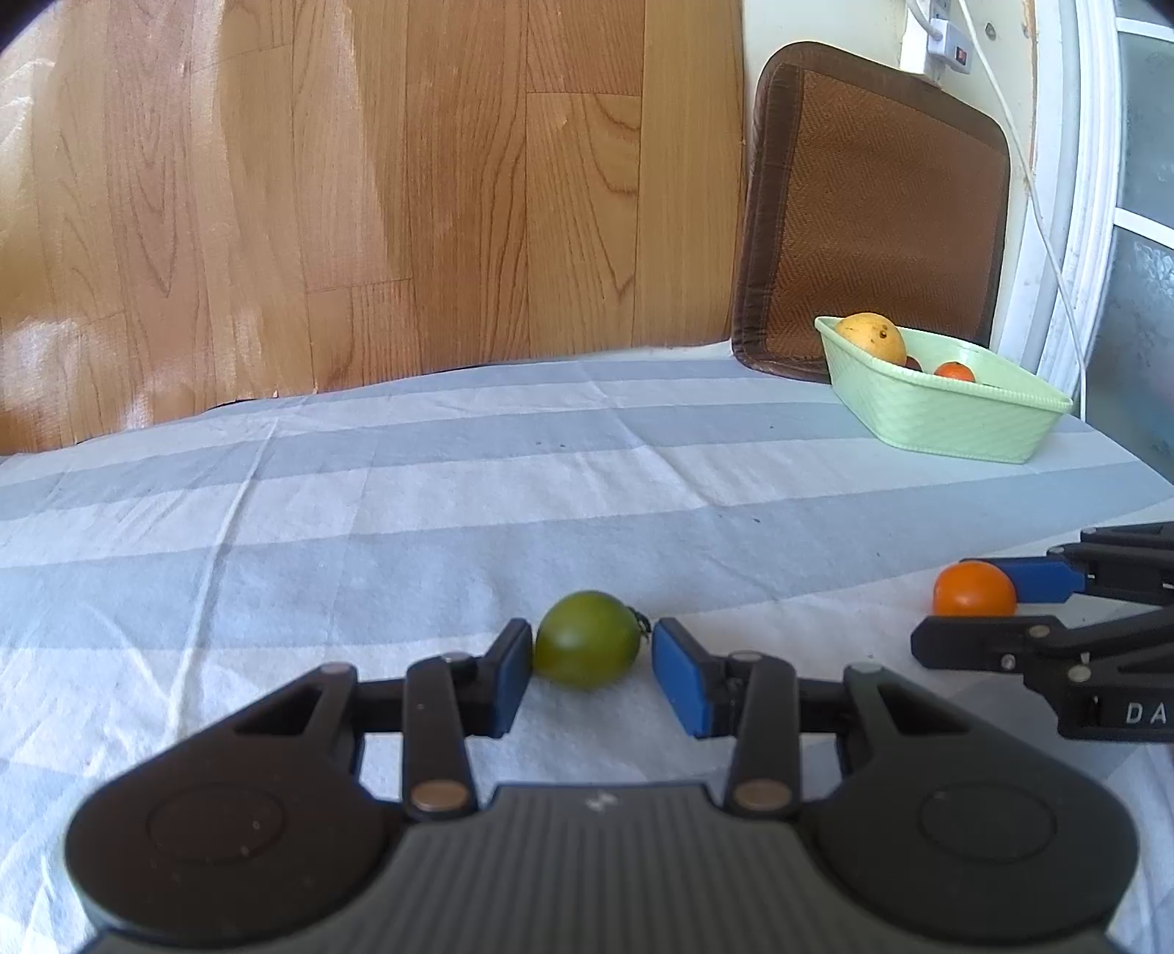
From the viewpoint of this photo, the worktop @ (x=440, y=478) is 26.1 cm away.
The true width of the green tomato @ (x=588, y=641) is 2.9 cm.
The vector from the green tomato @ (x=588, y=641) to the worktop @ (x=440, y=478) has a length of 14.5 cm.
